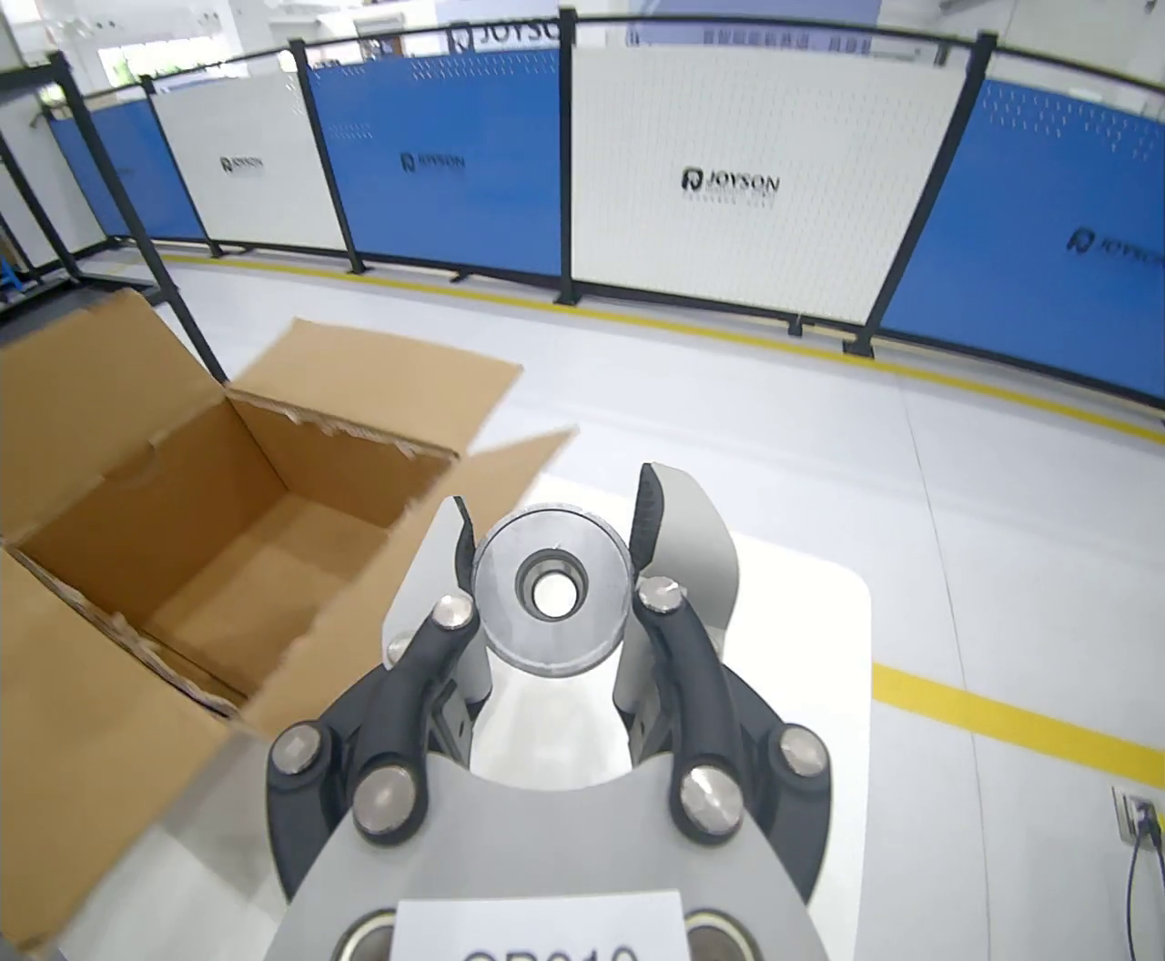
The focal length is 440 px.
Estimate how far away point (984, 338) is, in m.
1.947
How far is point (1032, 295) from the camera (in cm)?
176.9
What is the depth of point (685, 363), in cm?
199.4
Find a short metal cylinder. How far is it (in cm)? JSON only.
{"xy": [508, 583], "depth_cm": 11.2}
